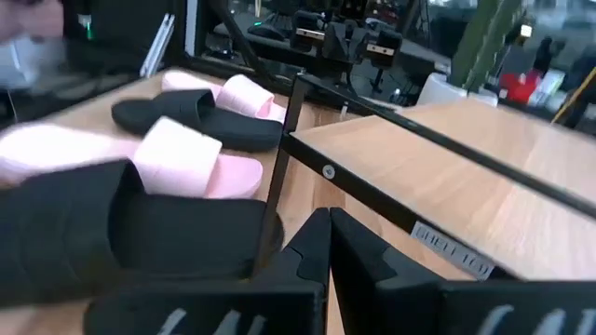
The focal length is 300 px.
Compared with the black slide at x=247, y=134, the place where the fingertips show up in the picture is lower.
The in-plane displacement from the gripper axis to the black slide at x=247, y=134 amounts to 9.3 cm left and 5.1 cm down.
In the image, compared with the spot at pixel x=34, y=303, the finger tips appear higher.
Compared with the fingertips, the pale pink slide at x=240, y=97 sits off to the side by 11.7 cm left.
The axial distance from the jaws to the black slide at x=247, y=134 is 33.1 cm.
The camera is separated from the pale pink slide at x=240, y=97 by 50.5 cm.
